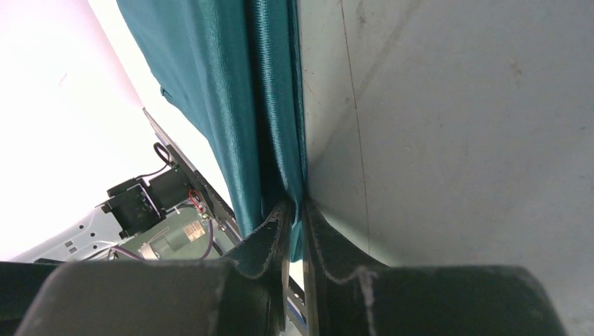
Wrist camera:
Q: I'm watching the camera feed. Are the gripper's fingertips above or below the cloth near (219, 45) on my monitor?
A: below
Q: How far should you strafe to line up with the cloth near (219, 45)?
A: left: 1.0 inches
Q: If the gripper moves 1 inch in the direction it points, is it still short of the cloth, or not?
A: no
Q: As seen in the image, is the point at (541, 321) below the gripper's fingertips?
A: yes
